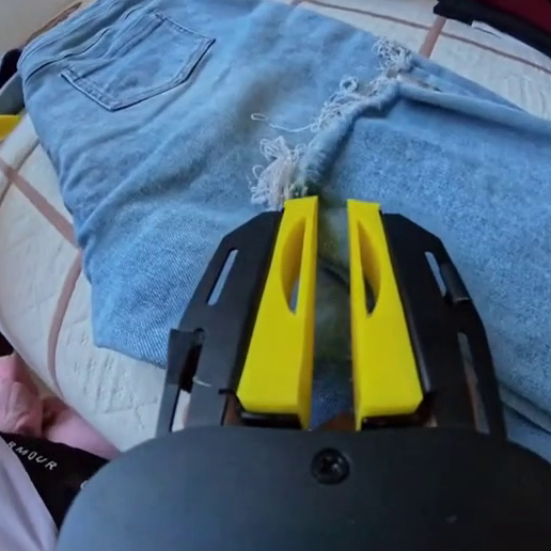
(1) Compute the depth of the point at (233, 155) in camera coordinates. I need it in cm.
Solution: roughly 19.6 cm
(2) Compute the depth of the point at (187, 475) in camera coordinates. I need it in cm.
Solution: roughly 5.0 cm
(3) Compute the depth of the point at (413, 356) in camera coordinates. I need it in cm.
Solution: roughly 6.7 cm
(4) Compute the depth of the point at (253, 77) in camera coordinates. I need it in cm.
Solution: roughly 22.1 cm
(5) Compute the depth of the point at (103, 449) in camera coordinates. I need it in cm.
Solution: roughly 17.5 cm
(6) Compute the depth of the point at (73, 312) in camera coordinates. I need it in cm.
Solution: roughly 21.7 cm
